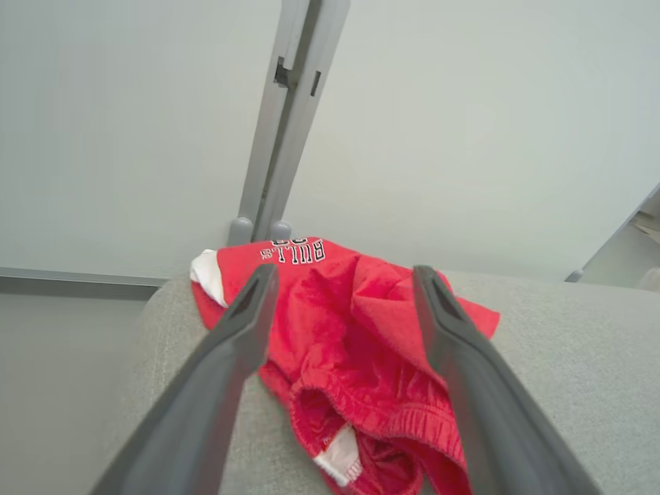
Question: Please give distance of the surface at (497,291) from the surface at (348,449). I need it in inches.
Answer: ~13.0 inches

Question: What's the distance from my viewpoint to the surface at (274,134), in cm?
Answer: ~54.4 centimeters

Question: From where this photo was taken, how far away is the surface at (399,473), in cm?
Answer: ~16.6 centimeters

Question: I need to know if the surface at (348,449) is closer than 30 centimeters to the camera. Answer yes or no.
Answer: yes

